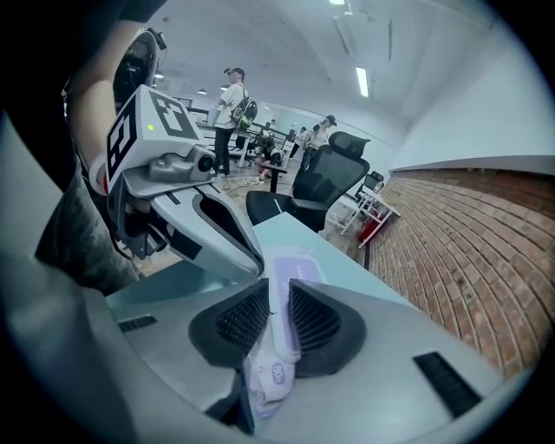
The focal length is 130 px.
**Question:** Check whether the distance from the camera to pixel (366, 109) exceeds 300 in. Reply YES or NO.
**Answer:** NO

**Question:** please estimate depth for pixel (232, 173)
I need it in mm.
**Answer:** about 2444 mm

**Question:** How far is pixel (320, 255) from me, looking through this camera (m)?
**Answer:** about 0.276 m

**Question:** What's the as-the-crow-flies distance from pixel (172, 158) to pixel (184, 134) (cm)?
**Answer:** about 2.9 cm

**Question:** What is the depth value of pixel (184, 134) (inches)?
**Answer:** about 3.9 in

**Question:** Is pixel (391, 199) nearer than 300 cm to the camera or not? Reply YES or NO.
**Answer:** YES

